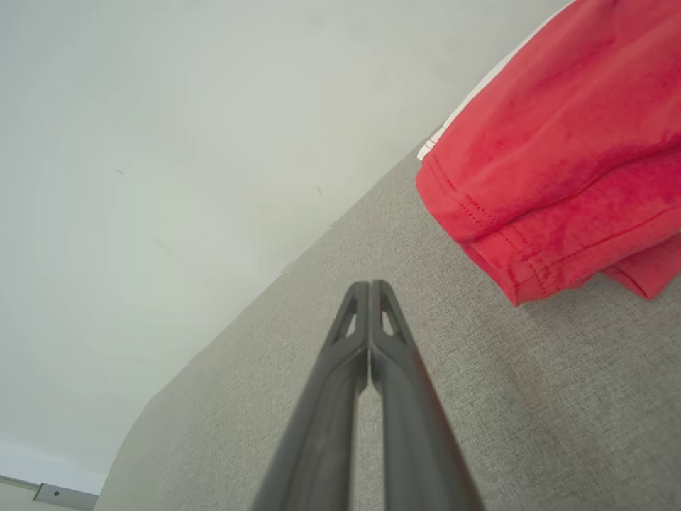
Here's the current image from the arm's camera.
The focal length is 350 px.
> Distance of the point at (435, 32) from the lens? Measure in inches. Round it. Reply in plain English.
Relative to the camera, the point at (435, 32) sits at a depth of 19 inches.
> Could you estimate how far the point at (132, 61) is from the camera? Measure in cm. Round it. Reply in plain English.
The camera is separated from the point at (132, 61) by 51 centimeters.
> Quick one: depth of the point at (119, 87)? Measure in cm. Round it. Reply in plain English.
In this image, the depth of the point at (119, 87) is roughly 52 centimeters.
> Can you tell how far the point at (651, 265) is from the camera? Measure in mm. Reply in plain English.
In this image, the depth of the point at (651, 265) is roughly 135 millimeters.
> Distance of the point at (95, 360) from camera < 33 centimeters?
Nope
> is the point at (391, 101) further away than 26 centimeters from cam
Yep
